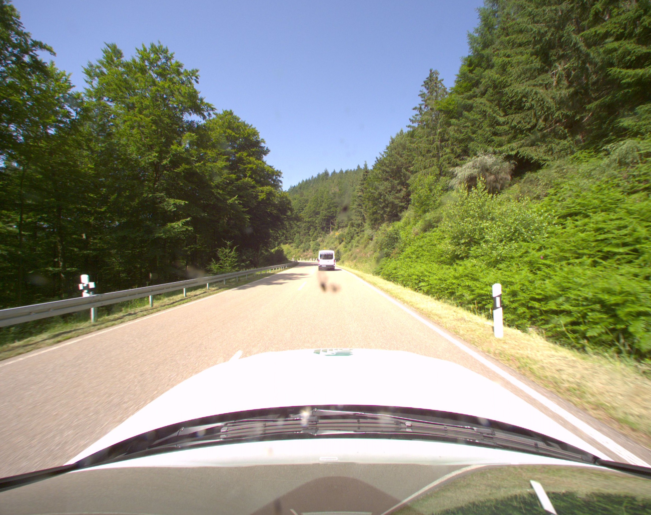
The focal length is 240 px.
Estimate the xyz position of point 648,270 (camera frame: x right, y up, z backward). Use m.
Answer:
(5.93, -0.27, -4.53)

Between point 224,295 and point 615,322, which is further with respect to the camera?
point 224,295

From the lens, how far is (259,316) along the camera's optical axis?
637 centimetres

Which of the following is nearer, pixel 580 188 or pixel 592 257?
pixel 592 257

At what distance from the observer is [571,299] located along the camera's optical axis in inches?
190

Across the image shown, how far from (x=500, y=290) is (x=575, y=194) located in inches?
232

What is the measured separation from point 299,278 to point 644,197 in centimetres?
1635

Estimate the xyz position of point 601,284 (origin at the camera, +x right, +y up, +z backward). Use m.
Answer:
(4.74, -0.49, -4.26)

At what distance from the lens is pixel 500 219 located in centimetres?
1065

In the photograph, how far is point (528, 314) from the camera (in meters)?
6.59

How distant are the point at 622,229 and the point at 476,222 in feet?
16.0

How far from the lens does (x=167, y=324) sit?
19.6 feet

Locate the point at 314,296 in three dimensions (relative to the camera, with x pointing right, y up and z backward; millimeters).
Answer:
(-645, -1592, -9842)

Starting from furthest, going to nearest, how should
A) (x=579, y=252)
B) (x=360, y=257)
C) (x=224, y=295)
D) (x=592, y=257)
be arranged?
(x=360, y=257) > (x=224, y=295) > (x=579, y=252) > (x=592, y=257)

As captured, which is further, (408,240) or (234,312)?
(408,240)

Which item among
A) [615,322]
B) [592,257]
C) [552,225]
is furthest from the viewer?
[552,225]

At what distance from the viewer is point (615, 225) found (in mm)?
6451

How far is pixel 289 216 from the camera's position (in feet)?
153

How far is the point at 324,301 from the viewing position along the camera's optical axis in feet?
28.2

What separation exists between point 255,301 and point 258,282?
805 centimetres

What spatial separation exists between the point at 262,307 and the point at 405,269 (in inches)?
425

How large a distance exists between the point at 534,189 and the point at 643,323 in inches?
412

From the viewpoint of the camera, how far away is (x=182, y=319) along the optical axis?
6434mm
